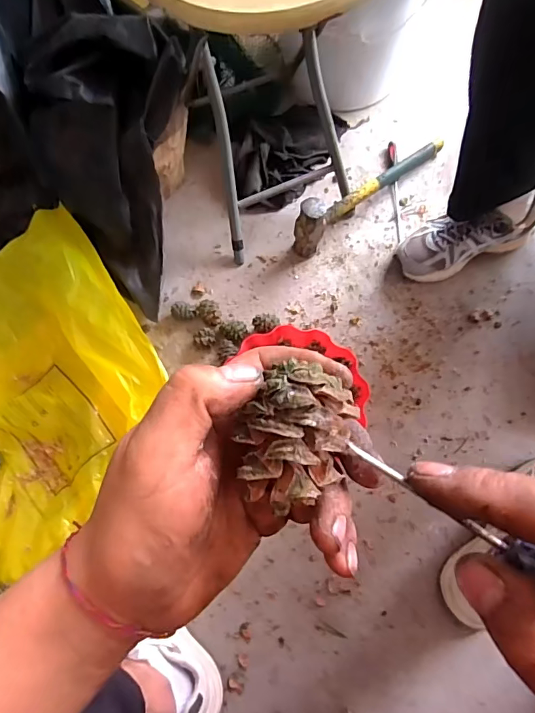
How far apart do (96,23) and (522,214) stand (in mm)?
717

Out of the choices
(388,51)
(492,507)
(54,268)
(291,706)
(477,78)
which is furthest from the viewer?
(388,51)

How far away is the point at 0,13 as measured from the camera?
72.7cm

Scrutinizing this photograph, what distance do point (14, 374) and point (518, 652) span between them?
809mm

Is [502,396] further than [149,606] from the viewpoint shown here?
Yes

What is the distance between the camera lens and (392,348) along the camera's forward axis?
0.772 meters

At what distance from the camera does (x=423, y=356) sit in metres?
0.766

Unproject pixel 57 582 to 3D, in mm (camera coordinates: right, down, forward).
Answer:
(-83, 89, 169)

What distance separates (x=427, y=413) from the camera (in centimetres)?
73.2

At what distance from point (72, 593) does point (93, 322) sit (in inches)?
22.95

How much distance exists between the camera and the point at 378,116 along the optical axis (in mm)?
920

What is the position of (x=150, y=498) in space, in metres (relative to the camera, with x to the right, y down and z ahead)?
(-0.042, 0.051, 0.155)

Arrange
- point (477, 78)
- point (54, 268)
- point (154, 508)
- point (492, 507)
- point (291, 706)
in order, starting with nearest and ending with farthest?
point (492, 507) < point (154, 508) < point (477, 78) < point (291, 706) < point (54, 268)

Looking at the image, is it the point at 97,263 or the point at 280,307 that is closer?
the point at 97,263

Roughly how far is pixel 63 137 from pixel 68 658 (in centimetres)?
72.2

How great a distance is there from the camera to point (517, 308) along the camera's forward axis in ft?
2.574

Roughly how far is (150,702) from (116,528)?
1.474 ft

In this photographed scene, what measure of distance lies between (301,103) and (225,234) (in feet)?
1.091

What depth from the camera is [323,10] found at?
43.0 cm

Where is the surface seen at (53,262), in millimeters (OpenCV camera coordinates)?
(-351, -154, 720)

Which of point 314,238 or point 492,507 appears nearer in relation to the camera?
point 492,507

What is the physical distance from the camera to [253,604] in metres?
0.660

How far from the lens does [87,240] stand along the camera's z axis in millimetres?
735
